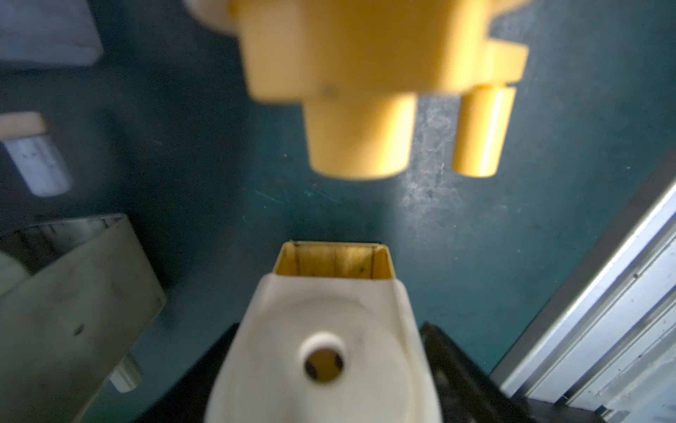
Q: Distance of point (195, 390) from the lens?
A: 0.060 m.
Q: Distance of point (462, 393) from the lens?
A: 0.064 m.
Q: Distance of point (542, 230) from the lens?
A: 0.107 m.
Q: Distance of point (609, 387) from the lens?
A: 0.146 m.
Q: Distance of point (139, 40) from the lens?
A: 0.082 m.
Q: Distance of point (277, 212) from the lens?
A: 0.105 m.
